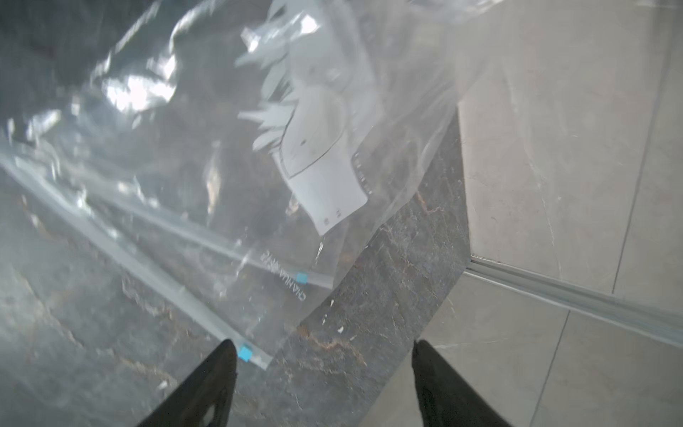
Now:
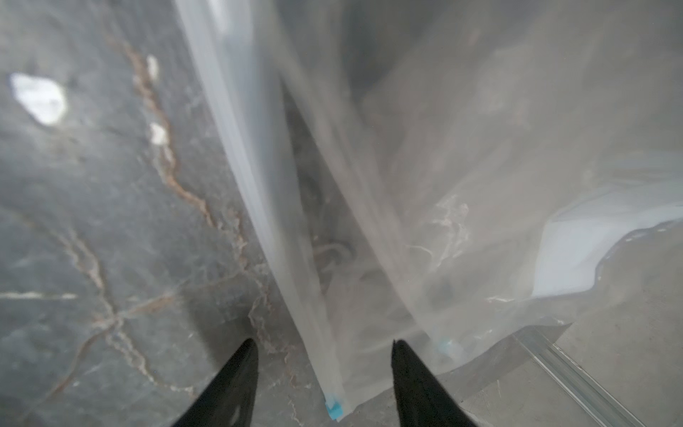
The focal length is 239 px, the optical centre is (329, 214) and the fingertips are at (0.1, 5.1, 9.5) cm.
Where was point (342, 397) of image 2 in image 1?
[249, 340]
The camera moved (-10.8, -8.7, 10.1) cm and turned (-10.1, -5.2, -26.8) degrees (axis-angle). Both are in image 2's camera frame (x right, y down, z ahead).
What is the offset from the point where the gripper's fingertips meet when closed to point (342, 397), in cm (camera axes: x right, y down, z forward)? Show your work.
Same point in image 1: (249, 340)
Lens distortion: small
With the camera's turn undone = (249, 340) rotated by (10.1, 5.2, 26.8) degrees = (241, 249)
Disparity in y = 249 - 397 = -148 px
Pixels from centre = 249 - 214 = 35 px
Depth = (focal length · move down - pixels from centre · move ahead) / disparity = (239 · (-8.7) - 35 · 10.1) / (-148) = (-2079.3 - 353.5) / (-148) = -2432.8 / (-148) = 16.4 cm
Right of the camera ≈ 0.9 cm
Down from the camera ≈ 11.8 cm
From the fingertips = (right, down, depth) - fingertips = (0.9, 11.8, 16.4) - (0.1, 5.1, 9.5) = (0.8, 6.7, 6.9) cm
Would closing now pinch that exact spot? no
